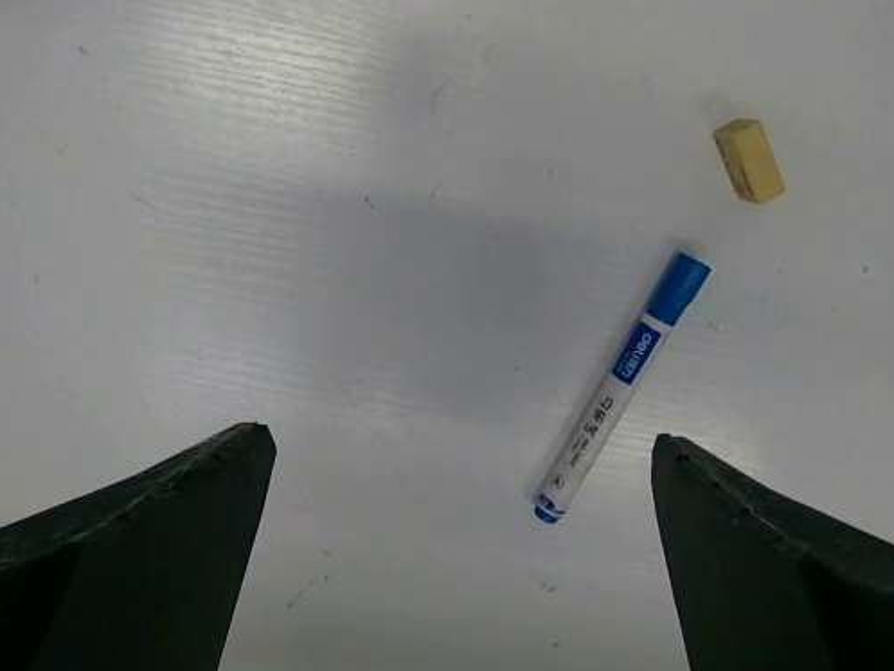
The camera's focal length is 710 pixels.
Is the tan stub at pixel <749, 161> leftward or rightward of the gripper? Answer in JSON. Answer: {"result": "right"}
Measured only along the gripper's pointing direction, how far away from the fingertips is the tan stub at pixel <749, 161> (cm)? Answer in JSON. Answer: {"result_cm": 16.5}
